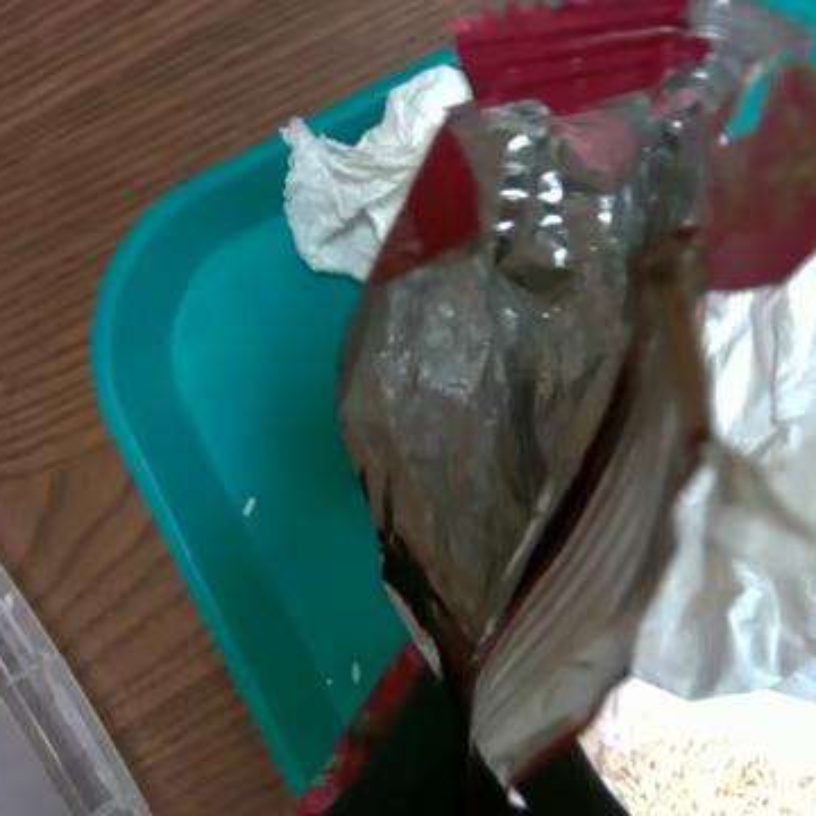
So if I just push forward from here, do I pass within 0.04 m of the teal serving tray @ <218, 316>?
no

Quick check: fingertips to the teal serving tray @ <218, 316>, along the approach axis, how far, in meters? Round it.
roughly 0.12 m

